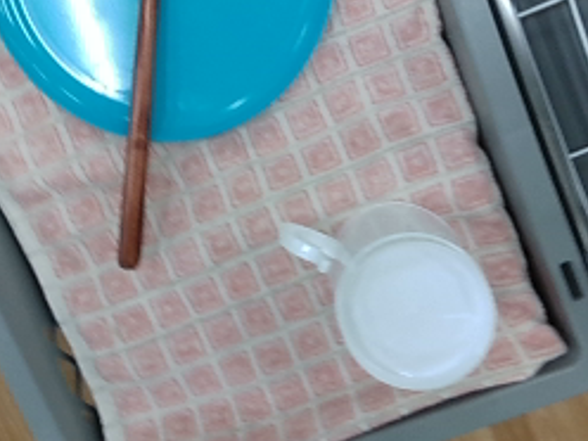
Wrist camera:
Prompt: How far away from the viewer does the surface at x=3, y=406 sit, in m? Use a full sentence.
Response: Looking through the camera, the surface at x=3, y=406 is about 0.514 m away.

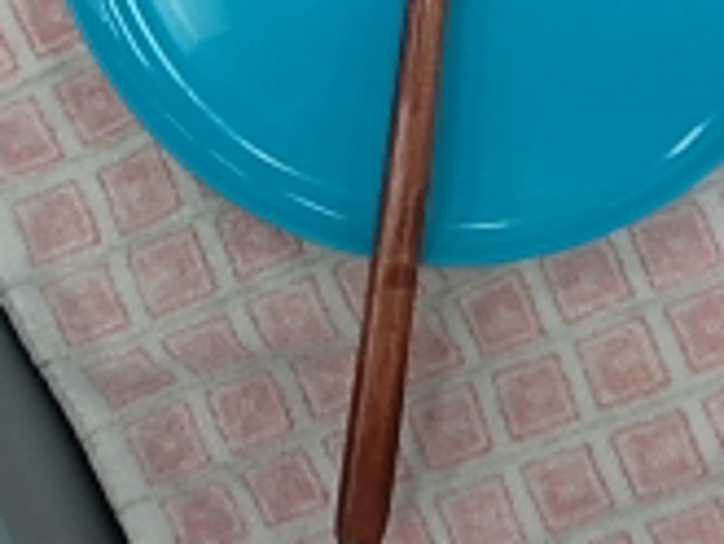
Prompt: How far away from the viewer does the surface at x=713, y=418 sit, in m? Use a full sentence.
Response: Looking through the camera, the surface at x=713, y=418 is about 0.304 m away.

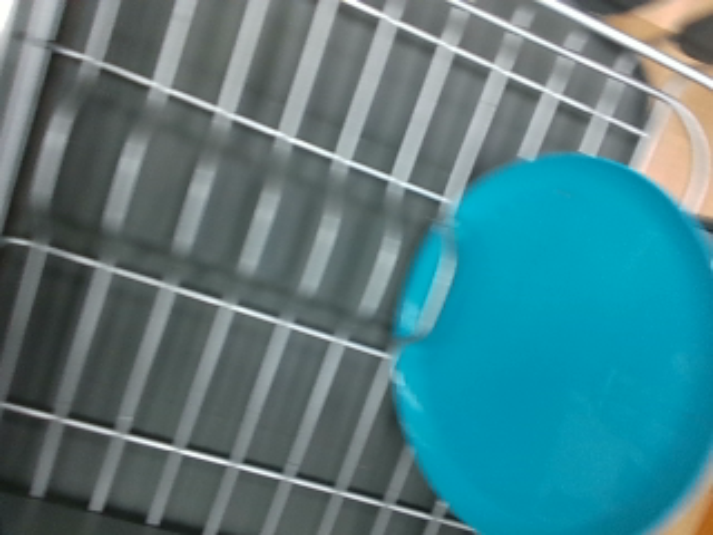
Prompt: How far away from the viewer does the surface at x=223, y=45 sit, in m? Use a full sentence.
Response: Looking through the camera, the surface at x=223, y=45 is about 0.345 m away.

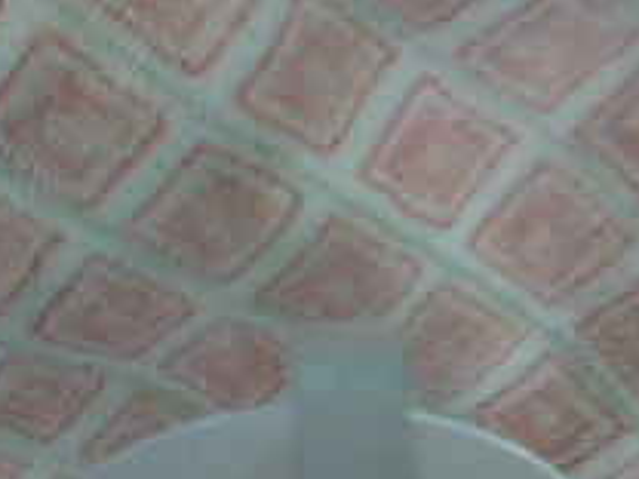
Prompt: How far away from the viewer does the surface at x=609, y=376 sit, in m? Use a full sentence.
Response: Looking through the camera, the surface at x=609, y=376 is about 0.148 m away.

